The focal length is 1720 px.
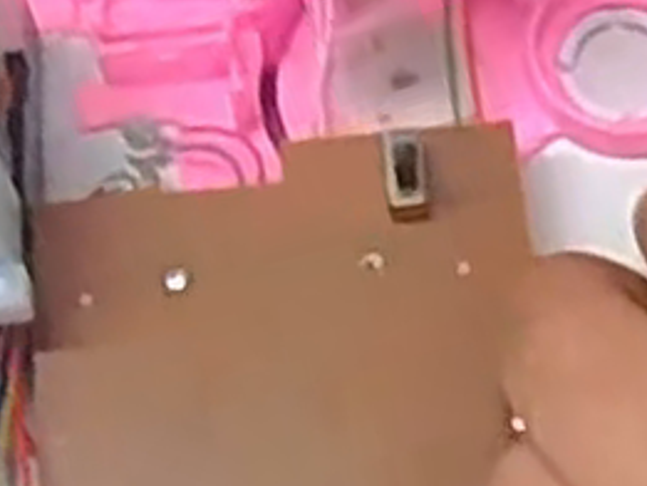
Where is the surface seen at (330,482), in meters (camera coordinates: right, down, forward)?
(0.001, 0.033, 0.242)

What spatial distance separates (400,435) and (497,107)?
2.29 inches

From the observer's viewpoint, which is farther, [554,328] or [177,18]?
[177,18]

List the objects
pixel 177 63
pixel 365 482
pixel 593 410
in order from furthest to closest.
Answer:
pixel 177 63 → pixel 365 482 → pixel 593 410

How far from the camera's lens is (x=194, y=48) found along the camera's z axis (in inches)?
10.83

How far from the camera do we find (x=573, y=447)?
0.202m

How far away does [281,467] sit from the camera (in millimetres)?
244

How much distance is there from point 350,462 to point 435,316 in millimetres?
24

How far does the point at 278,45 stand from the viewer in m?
0.276

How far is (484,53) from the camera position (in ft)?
0.900

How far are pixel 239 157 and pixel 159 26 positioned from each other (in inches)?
1.17

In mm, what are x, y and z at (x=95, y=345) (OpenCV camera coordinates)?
(-33, 15, 248)

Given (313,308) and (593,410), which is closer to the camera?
(593,410)

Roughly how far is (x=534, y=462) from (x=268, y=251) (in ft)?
0.197

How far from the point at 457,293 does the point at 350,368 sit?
0.019m

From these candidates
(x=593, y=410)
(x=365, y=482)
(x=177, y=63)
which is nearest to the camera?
(x=593, y=410)

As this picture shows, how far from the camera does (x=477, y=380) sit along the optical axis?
0.807ft

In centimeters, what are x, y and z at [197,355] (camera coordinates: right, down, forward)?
(-1.8, 1.6, 24.9)

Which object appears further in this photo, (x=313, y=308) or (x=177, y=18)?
(x=177, y=18)

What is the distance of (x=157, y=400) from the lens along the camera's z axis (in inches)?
9.70

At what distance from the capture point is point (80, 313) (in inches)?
9.81

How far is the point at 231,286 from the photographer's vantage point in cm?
25.2
